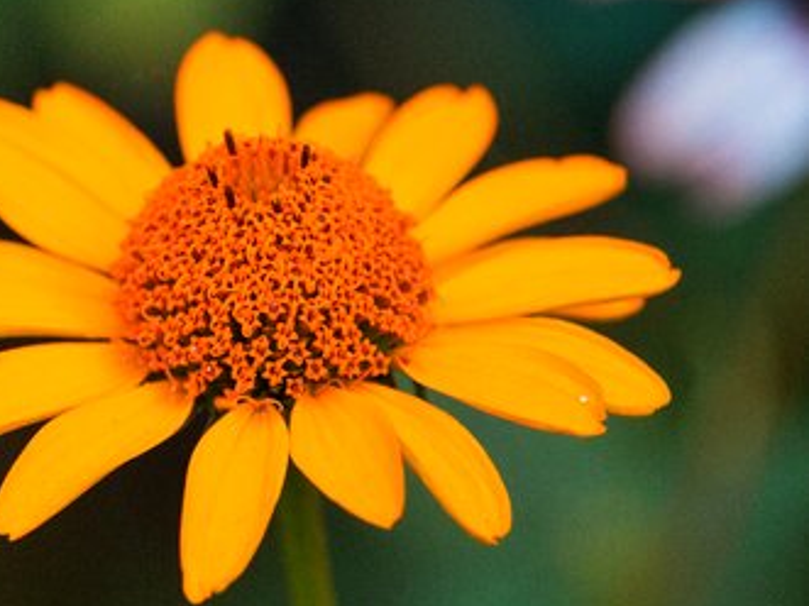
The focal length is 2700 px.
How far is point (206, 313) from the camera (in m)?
0.21
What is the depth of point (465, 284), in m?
0.23
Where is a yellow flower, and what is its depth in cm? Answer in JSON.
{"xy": [270, 299], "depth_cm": 21.3}
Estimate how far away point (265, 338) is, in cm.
21.2
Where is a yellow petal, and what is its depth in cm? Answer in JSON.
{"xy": [10, 394], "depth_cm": 21.1}
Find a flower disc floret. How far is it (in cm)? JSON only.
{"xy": [270, 274], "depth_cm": 21.4}
